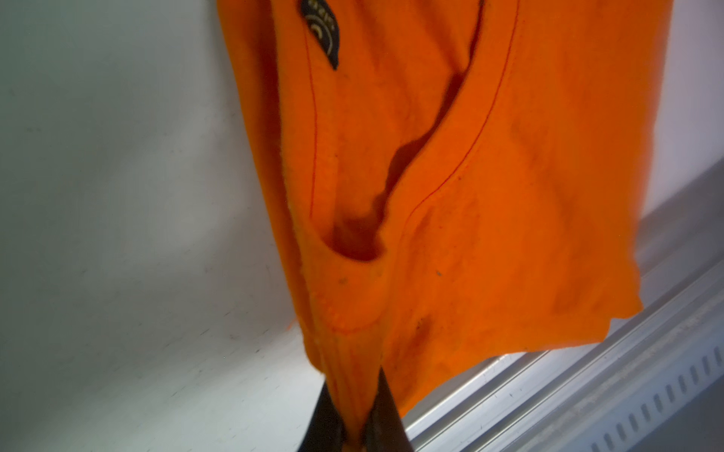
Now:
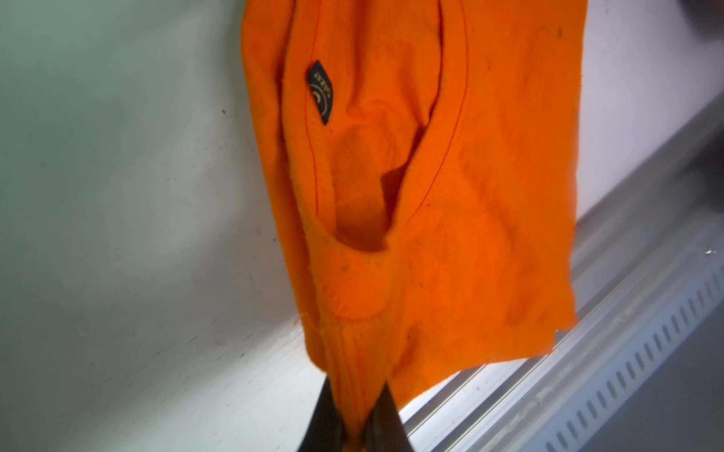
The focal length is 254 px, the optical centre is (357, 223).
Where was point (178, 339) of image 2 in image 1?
[189, 331]
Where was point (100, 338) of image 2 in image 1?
[105, 327]
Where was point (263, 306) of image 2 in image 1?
[281, 300]
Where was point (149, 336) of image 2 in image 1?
[158, 327]
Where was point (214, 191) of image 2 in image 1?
[226, 167]
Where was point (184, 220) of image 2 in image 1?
[192, 199]
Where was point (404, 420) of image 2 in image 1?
[430, 424]
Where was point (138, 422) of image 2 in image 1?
[150, 413]
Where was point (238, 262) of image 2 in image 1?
[254, 250]
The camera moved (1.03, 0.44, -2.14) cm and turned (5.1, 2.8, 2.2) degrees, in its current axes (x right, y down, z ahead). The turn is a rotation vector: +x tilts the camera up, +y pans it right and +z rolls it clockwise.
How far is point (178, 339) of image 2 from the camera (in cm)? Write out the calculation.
Match in image 1: (189, 331)
Lens distortion: small
Corrected for the turn = (189, 331) rotated by (-5.1, -2.8, -2.2) degrees = (167, 371)
Shift in y = 371 - 339 = 32 px
Pixels from centre = 371 - 223 = 148 px
Depth = (focal length * move down - pixels from centre * move ahead) / shift = (254 * 0.44 - 148 * (-2.14)) / 32 = (111.76 - (-316.72)) / 32 = 428.48 / 32 = 13.4 cm
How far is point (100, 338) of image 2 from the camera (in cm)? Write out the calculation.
Match in image 1: (105, 327)
Lens distortion: small
Corrected for the turn = (105, 327) rotated by (-5.1, -2.8, -2.2) degrees = (72, 372)
Shift in y = 372 - 338 = 34 px
Pixels from centre = 372 - 223 = 149 px
Depth = (focal length * move down - pixels from centre * move ahead) / shift = (254 * 0.44 - 149 * (-2.14)) / 34 = (111.76 - (-318.86)) / 34 = 430.62 / 34 = 12.7 cm
